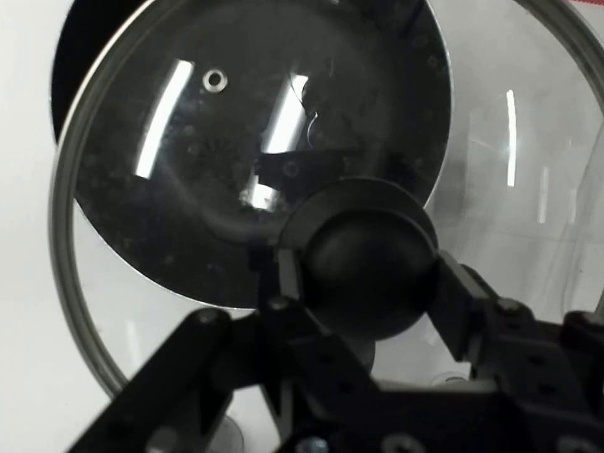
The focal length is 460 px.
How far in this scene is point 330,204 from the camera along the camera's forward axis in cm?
15.9

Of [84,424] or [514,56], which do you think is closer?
[514,56]

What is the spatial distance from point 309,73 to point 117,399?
14.6 cm

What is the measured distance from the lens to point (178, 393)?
9.0 cm

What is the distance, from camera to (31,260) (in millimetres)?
436

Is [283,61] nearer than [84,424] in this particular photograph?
Yes

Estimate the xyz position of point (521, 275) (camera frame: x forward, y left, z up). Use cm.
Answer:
(39.7, -18.3, -4.1)

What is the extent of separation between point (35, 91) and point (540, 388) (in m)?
0.440

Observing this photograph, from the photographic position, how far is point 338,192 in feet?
0.534

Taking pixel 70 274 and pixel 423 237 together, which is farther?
pixel 70 274

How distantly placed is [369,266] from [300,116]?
0.253ft

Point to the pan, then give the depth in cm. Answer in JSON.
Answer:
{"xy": [73, 68], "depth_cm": 30.4}

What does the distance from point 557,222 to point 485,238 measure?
0.056m

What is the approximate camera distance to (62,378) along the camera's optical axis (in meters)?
0.460

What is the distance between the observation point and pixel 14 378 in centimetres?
46.9

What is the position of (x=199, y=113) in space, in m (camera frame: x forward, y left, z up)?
(0.190, 0.043, 0.047)

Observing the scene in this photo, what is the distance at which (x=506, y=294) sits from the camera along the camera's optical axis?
402 mm

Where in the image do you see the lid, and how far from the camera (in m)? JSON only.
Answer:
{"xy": [540, 156], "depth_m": 0.372}

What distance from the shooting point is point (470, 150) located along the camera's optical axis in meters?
0.374
